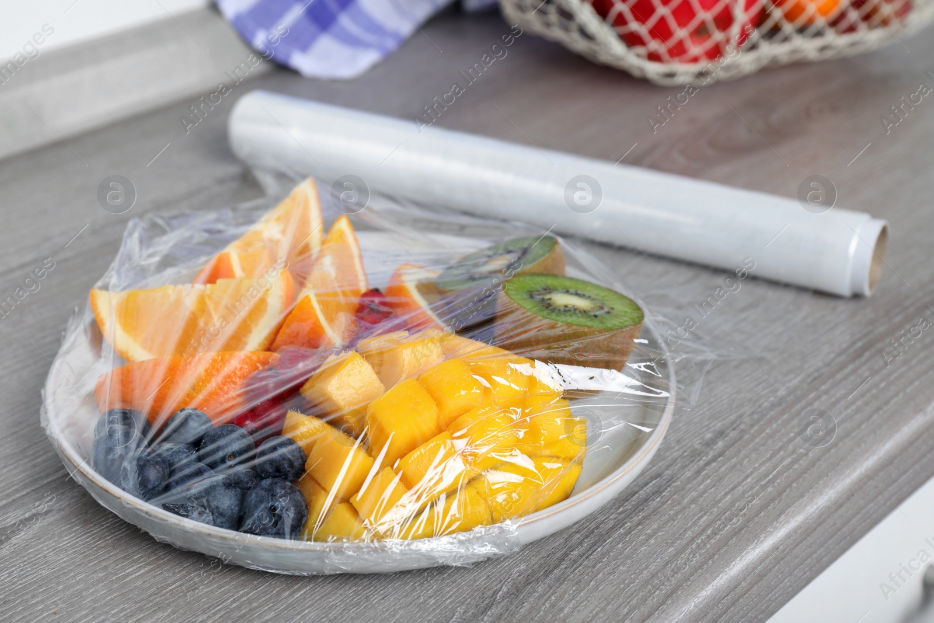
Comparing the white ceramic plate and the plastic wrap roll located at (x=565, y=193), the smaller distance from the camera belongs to the white ceramic plate.
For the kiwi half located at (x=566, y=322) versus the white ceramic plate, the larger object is the white ceramic plate.
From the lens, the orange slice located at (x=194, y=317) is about 45.0 cm away.
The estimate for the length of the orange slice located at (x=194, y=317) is 7.0 cm.
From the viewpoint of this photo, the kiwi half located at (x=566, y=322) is 43.5 cm away.
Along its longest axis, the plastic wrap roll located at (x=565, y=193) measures 31.1 cm.
